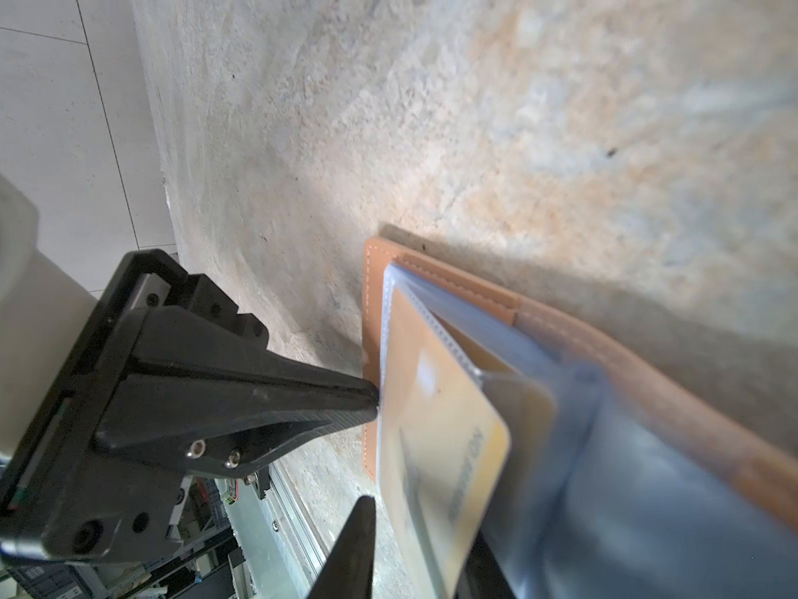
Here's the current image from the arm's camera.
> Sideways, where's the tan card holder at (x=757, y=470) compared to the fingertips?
right 5.4 cm
